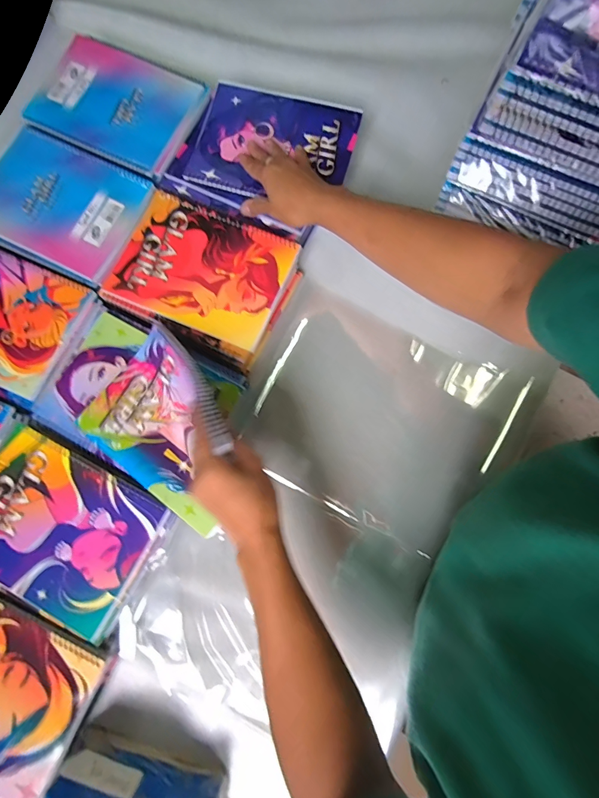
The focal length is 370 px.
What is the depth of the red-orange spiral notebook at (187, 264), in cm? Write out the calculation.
Endpoints: (129, 239), (277, 304)
Actual span ≈ 19.6 cm
Span in the image = √((277 - 129)² + (304 - 239)²) = 162 px
Distance from the camera = focal length × actual span / span in the image = 370 × 19.6 / 162 = 44.8 cm
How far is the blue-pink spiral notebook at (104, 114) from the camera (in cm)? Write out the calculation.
Endpoints: (51, 76), (187, 136)
Actual span ≈ 19.8 cm
Span in the image = √((187 - 51)² + (136 - 76)²) = 149 px
Distance from the camera = focal length × actual span / span in the image = 370 × 19.8 / 149 = 49.2 cm
